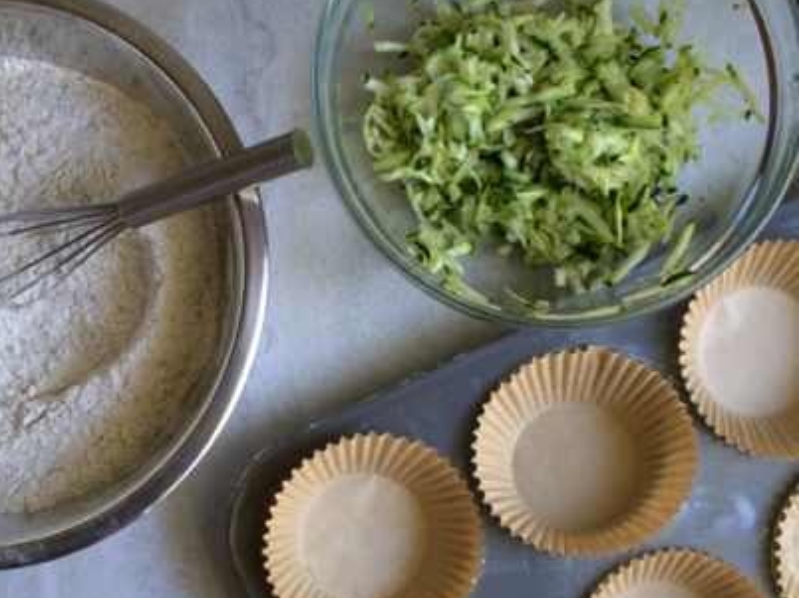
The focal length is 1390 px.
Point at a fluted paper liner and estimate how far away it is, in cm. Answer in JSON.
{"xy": [376, 535], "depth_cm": 52.3}
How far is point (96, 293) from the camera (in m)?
0.493
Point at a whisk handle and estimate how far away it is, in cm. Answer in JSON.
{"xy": [217, 177], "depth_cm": 44.0}
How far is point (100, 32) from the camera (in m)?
0.471
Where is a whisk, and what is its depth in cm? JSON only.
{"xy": [104, 221], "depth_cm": 47.8}
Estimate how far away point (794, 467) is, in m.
0.521
